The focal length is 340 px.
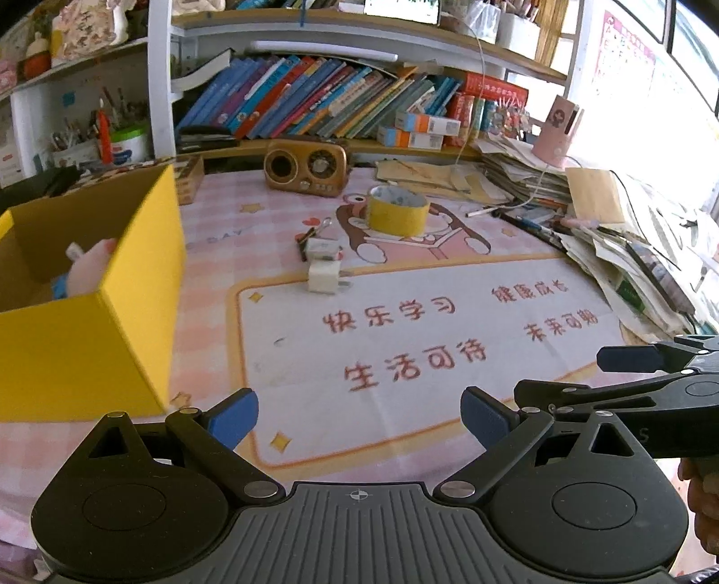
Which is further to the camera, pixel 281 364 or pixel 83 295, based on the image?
pixel 281 364

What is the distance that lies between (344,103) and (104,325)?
0.675 meters

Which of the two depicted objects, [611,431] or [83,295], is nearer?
[611,431]

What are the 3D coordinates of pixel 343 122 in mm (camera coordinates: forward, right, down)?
(658, -37, -414)

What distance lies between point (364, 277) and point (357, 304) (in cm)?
4.4

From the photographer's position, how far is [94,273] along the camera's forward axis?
212 mm

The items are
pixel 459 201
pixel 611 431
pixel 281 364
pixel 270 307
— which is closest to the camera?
pixel 611 431

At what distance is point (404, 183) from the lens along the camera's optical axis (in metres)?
0.591

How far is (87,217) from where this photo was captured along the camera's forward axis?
10.49 inches

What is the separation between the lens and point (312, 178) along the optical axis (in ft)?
1.607

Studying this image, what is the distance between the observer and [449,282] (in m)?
0.371

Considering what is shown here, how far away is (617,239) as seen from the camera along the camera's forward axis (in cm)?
46.3

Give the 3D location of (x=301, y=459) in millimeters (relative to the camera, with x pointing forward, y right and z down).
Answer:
(204, -39, 99)

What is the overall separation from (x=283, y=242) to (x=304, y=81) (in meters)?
0.430

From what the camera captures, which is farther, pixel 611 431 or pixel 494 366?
pixel 494 366

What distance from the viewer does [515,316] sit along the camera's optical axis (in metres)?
0.340

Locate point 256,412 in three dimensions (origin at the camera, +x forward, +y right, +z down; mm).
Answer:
(132, -44, 43)

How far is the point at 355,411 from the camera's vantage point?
23.7 cm

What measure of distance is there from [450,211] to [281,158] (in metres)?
0.286

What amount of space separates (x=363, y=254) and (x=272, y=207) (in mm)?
173

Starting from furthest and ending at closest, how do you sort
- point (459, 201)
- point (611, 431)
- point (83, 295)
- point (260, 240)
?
1. point (459, 201)
2. point (260, 240)
3. point (83, 295)
4. point (611, 431)

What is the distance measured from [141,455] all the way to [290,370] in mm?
195

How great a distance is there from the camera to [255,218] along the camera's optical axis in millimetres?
439
